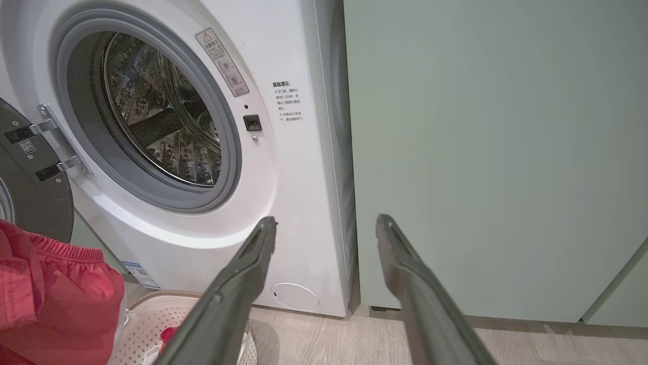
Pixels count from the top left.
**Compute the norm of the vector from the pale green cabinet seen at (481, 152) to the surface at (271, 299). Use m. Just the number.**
0.527

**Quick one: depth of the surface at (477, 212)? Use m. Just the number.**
0.344

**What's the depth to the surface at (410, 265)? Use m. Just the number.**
0.077

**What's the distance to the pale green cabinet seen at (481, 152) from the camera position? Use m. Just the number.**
0.295

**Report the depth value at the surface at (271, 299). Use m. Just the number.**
0.586

